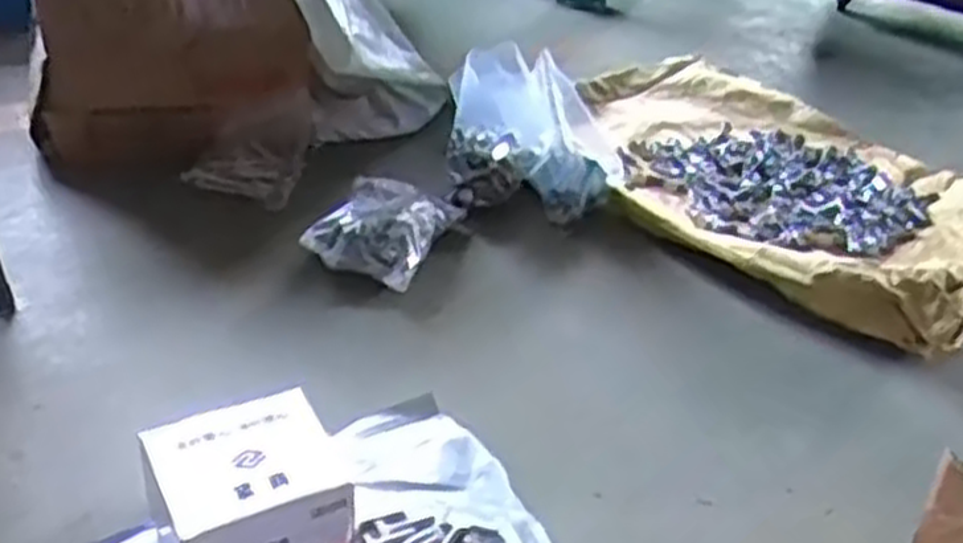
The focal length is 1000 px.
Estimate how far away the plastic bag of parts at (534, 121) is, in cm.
132.0
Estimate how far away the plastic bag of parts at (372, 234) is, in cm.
123.3
